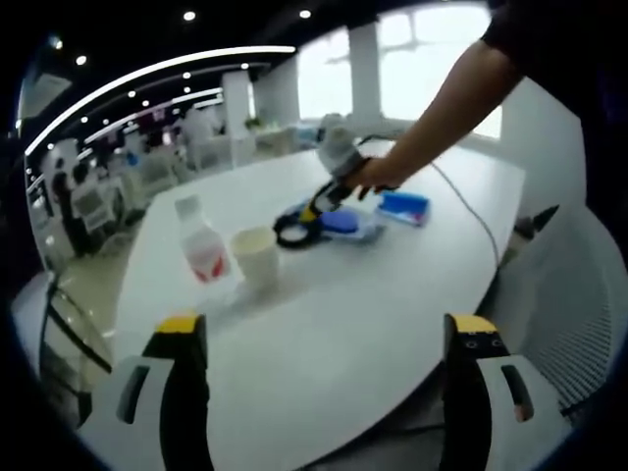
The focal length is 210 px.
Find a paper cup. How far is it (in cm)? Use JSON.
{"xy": [253, 245], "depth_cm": 29.6}
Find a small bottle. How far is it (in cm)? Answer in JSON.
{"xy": [201, 242], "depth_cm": 22.6}
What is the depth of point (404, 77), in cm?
206.9
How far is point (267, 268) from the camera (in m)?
0.293
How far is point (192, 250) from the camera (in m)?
0.222
